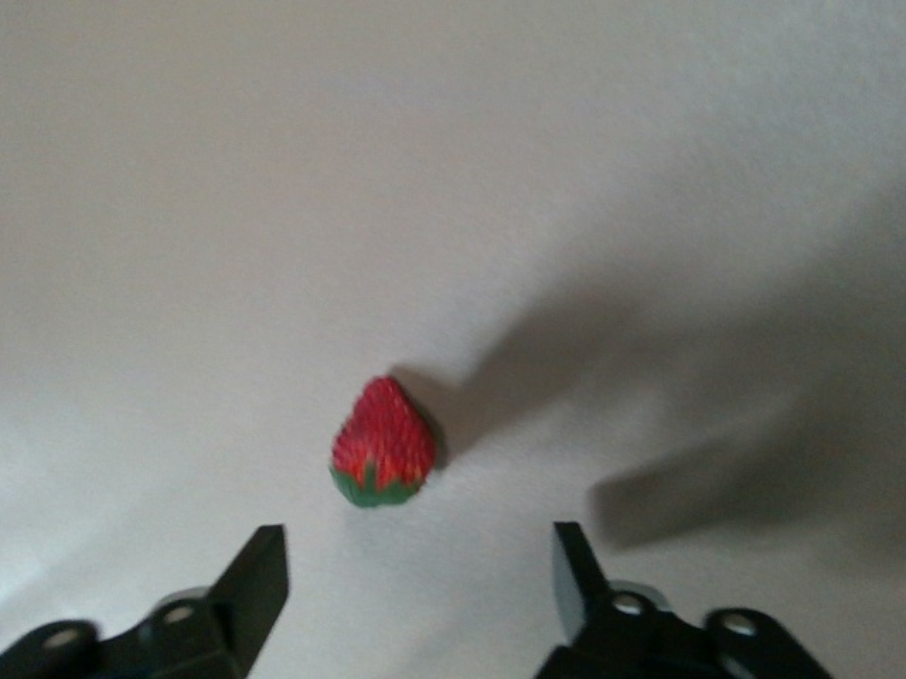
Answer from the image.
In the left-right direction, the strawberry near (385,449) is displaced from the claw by 1 cm left.
